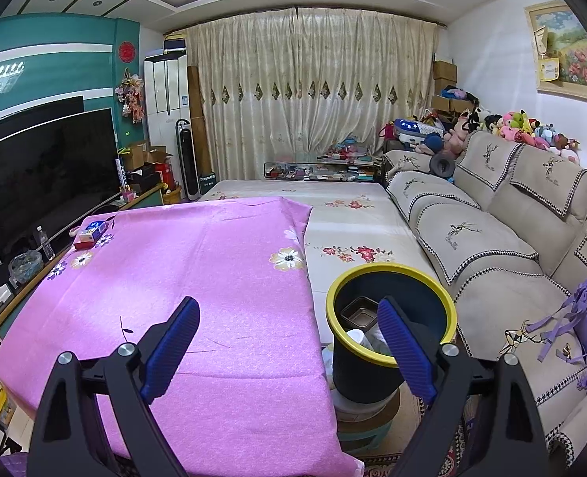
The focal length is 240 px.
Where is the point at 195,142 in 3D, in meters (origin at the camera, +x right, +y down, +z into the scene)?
(-1.146, -1.121, 2.504)

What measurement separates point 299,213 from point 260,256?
0.201 meters

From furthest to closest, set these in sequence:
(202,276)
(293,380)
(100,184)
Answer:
(100,184)
(202,276)
(293,380)

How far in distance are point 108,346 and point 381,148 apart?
2922mm

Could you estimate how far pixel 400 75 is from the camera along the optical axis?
82.25 inches

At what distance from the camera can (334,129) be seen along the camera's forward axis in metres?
2.614

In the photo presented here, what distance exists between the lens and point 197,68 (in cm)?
227.5

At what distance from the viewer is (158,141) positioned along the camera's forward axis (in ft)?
7.218

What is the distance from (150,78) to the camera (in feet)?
6.014

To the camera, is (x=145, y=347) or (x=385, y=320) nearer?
(x=145, y=347)

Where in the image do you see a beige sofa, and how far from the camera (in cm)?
[487,230], 91.8 cm

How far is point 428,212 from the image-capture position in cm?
124.6

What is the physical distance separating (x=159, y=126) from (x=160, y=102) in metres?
0.273

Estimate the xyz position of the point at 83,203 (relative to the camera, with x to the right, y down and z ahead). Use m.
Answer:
(-1.691, -0.280, 1.385)

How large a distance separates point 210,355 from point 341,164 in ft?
8.333

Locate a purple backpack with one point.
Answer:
[582, 312]

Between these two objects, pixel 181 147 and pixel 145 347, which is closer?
pixel 145 347

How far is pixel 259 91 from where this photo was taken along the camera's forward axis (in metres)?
2.447

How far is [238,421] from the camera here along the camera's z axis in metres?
0.179
